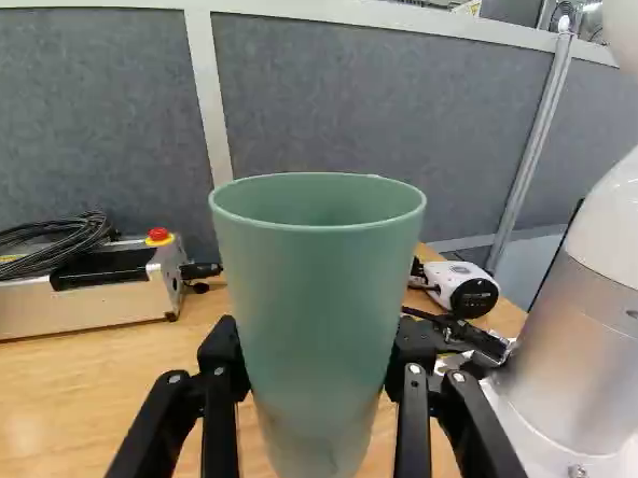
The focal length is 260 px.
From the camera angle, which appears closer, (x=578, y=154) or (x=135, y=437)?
(x=135, y=437)

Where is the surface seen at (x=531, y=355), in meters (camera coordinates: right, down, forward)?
(0.212, 0.117, 0.245)

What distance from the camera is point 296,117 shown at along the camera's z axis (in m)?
0.560

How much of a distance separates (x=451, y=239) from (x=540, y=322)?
617 millimetres

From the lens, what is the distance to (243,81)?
1.678 ft

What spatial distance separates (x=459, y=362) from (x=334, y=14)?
62.8cm

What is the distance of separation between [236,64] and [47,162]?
1.281ft

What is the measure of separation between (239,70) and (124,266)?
1.325ft

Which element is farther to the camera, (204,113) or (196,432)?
(204,113)

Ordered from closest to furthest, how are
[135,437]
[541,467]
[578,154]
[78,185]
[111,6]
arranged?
1. [135,437]
2. [541,467]
3. [111,6]
4. [78,185]
5. [578,154]

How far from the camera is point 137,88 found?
0.471m

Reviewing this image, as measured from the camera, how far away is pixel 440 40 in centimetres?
57.5

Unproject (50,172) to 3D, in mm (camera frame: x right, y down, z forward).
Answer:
(-500, -123, 475)

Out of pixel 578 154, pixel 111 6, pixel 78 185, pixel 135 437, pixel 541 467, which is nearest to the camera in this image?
pixel 135 437

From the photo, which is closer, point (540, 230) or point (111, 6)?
point (111, 6)

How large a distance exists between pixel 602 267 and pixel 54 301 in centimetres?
62.5

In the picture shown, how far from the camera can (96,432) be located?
10.15 inches

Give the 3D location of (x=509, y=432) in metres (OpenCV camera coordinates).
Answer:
(0.197, 0.200, 0.248)

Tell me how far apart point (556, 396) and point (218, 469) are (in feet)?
0.982

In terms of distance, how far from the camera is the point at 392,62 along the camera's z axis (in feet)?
1.861

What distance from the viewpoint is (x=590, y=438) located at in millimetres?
212

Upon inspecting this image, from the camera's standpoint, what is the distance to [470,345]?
33.1 centimetres

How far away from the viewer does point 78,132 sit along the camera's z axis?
467 millimetres
